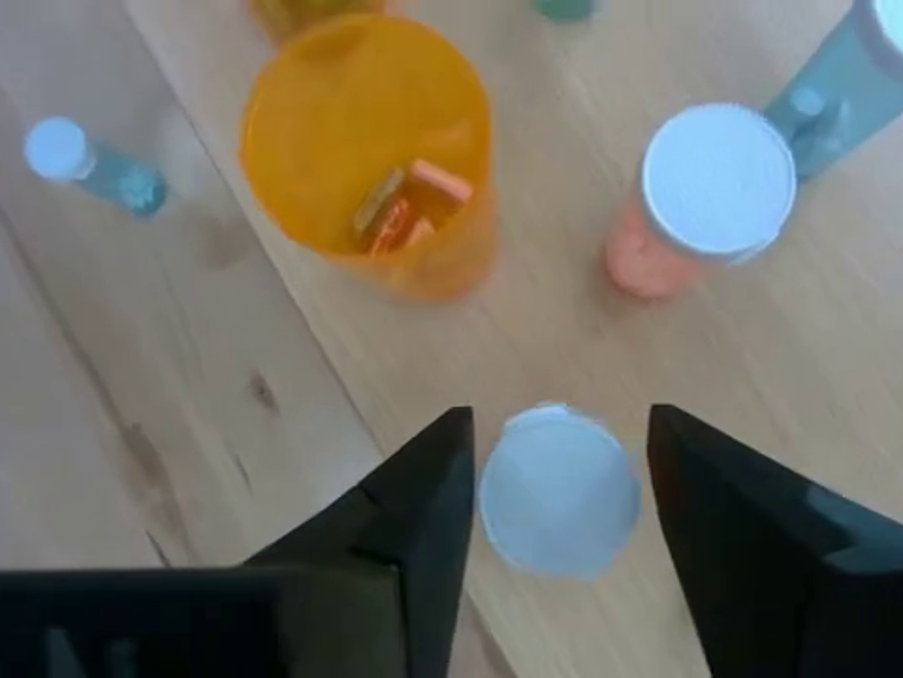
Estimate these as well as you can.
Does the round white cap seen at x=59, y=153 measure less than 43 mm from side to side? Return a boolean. True
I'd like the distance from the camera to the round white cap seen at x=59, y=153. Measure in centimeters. Approx. 25.7 cm
